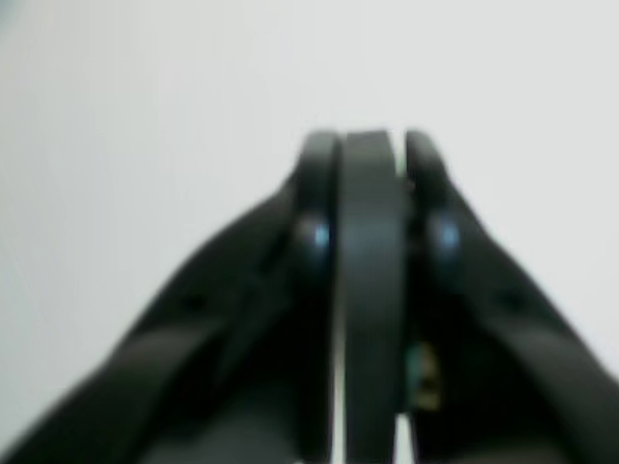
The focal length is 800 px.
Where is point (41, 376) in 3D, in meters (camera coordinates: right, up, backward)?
(-0.100, -0.054, -0.308)

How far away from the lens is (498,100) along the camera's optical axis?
24.5 cm

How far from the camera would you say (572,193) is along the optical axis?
225 mm

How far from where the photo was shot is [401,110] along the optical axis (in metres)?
0.262

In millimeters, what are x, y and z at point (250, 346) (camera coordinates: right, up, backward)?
(-6, -12, -86)

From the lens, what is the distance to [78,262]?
1.041 feet

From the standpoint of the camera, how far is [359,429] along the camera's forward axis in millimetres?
99

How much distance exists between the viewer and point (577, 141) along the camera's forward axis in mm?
228

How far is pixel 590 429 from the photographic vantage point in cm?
6.7

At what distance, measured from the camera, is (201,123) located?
30.9cm

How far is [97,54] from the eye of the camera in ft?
1.148

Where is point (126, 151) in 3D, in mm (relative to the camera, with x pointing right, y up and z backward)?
(-72, 32, -324)
